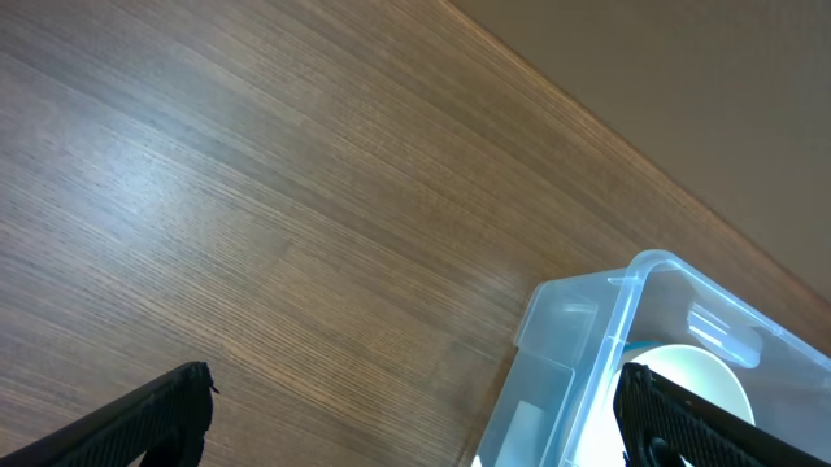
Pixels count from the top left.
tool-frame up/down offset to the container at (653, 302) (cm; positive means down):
14
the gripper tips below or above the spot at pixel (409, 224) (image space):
below
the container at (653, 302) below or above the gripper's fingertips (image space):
above
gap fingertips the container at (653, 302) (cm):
34
